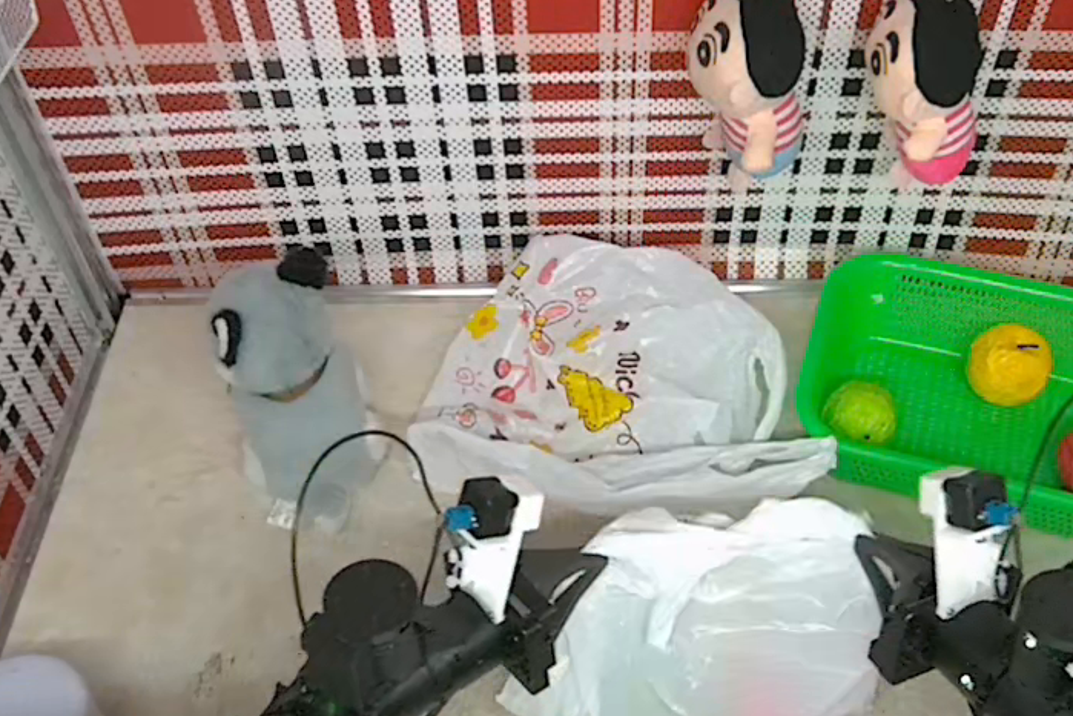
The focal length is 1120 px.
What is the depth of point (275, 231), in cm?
122.2
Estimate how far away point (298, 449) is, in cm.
103.2
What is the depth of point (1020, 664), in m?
0.64
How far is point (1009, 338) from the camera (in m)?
1.09
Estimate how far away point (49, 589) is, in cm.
102.3
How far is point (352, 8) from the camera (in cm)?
101.6
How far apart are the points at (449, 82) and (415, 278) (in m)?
0.27
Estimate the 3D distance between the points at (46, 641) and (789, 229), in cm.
84.6
